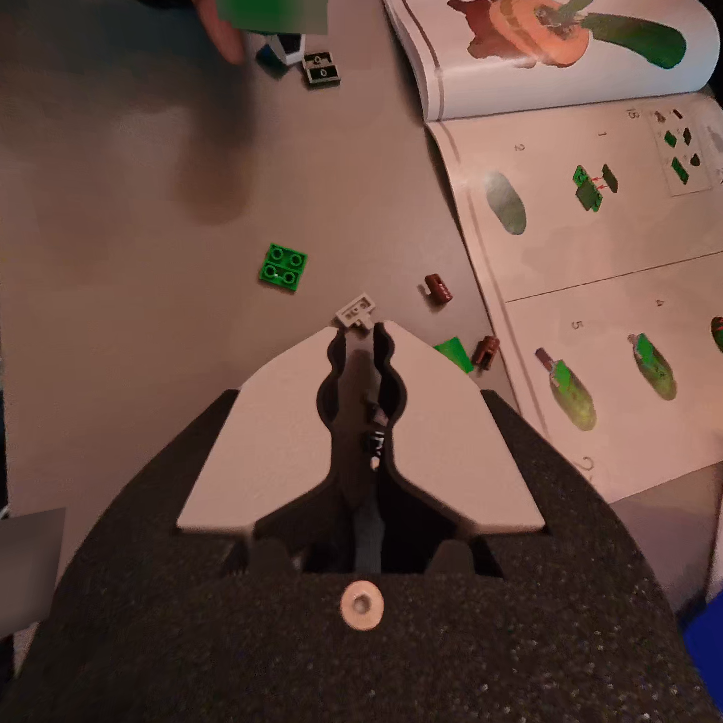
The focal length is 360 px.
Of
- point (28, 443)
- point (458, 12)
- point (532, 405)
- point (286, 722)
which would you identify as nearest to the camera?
point (286, 722)

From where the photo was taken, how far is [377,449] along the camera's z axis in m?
0.143

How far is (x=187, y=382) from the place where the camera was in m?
0.140

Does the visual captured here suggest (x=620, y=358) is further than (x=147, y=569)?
Yes

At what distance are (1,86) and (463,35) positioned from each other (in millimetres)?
211

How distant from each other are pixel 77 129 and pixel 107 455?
137 millimetres

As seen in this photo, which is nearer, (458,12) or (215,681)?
(215,681)

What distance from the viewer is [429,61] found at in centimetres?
17.1

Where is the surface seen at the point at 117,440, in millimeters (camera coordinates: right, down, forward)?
(-89, 29, 133)

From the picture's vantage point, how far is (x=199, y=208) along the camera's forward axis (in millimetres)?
154

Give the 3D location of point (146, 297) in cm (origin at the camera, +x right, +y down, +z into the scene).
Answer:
(-8.6, -2.5, 14.4)

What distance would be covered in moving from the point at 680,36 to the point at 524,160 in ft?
0.391

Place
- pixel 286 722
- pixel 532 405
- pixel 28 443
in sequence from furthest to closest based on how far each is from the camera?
pixel 532 405 > pixel 28 443 > pixel 286 722

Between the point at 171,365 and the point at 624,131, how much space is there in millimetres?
255

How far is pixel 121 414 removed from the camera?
135mm

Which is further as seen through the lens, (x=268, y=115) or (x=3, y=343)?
(x=268, y=115)

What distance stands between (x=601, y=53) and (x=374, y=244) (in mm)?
163

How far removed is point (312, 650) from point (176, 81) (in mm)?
217

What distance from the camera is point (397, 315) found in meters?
0.158

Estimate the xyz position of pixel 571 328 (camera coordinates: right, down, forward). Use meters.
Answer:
(0.100, -0.016, 0.169)

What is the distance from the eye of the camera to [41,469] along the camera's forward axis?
0.127 m

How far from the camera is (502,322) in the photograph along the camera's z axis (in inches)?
6.46

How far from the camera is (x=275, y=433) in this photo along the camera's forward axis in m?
0.082
